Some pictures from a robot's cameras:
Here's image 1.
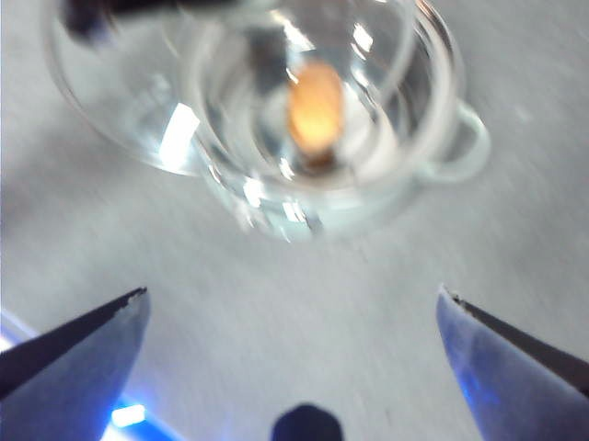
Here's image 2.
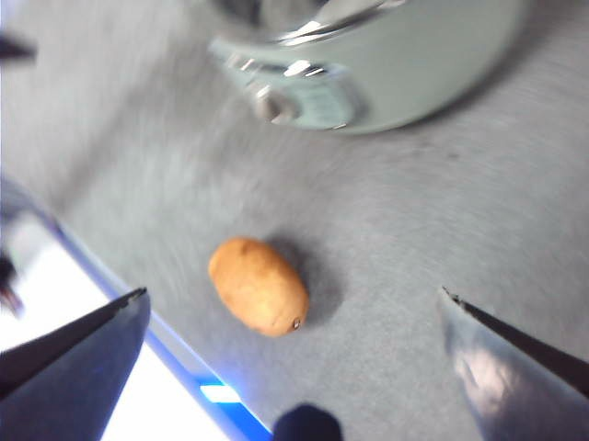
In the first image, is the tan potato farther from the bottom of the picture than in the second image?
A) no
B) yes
B) yes
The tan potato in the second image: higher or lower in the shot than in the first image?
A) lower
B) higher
A) lower
